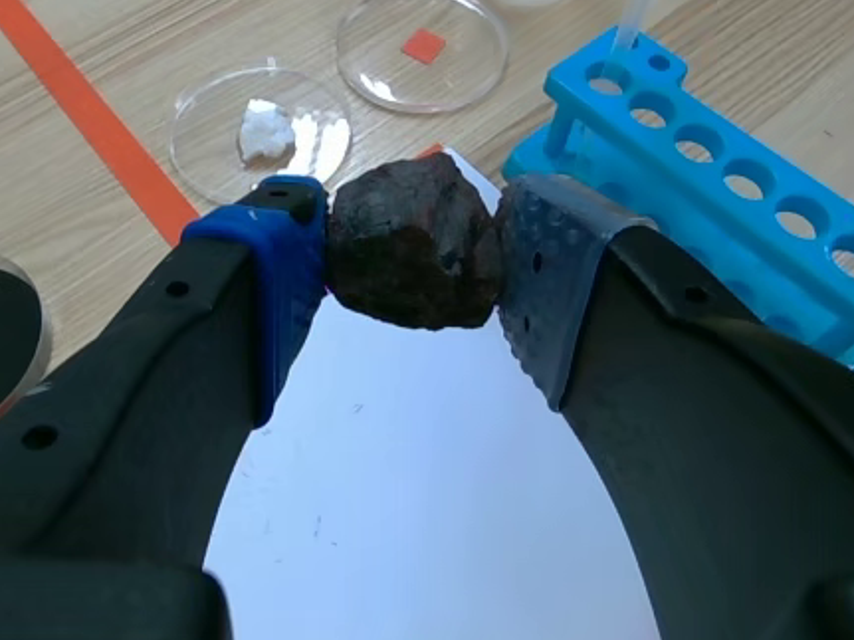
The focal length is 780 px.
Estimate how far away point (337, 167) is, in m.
0.382
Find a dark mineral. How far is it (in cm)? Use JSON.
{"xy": [413, 242], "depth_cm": 13.6}
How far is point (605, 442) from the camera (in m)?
0.118
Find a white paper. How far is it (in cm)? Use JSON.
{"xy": [419, 520], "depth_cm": 28.9}
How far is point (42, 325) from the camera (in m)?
0.333
